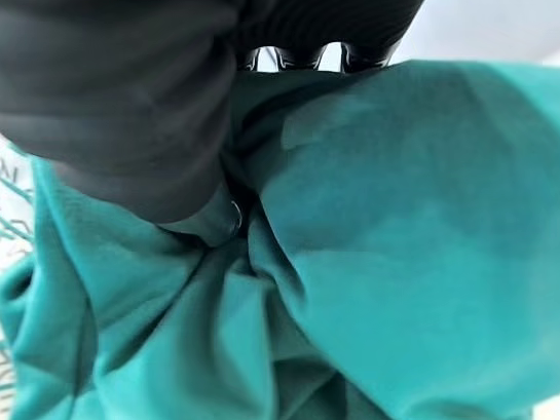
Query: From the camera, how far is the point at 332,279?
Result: Roughly 9.3 centimeters.
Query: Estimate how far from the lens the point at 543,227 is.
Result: Roughly 8.4 centimeters.
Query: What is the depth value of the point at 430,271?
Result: Roughly 9.0 centimeters.
